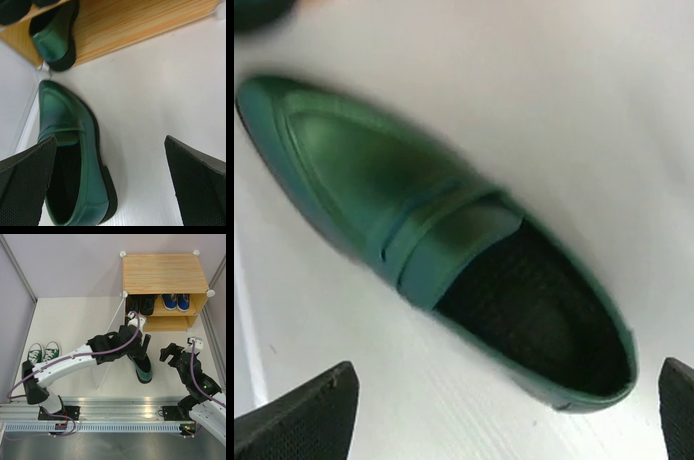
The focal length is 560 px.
How far forward, along the gripper's axis, is the shoe seen at x=431, y=236 from the tips of the jaws?
A: 6 inches
B: 21 inches
C: 11 inches
Answer: A: 6 inches
Does the shoe seen at x=431, y=236 lie left or right of the jaws?
A: right
B: left
Answer: B: left
